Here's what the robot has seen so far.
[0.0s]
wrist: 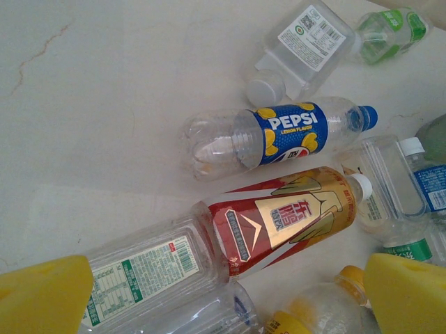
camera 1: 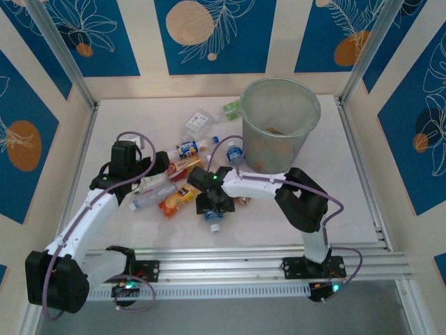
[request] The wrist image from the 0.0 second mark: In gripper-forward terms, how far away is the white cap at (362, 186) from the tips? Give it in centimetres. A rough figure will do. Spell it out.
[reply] Seventeen centimetres.
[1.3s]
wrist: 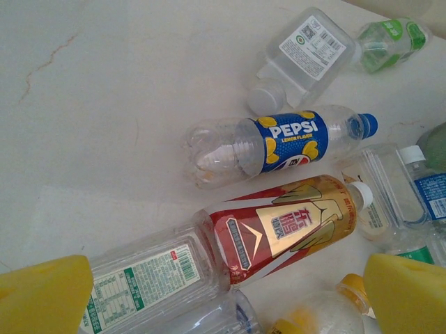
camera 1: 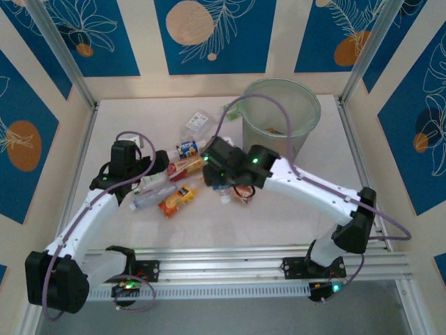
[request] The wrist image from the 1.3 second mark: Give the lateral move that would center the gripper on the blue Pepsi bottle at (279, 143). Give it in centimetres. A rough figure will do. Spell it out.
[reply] Right five centimetres.
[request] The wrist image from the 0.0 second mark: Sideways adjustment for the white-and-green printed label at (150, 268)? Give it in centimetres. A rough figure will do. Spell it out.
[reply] Left five centimetres.
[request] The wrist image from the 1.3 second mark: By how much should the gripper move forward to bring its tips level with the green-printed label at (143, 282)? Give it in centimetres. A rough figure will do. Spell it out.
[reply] Six centimetres.
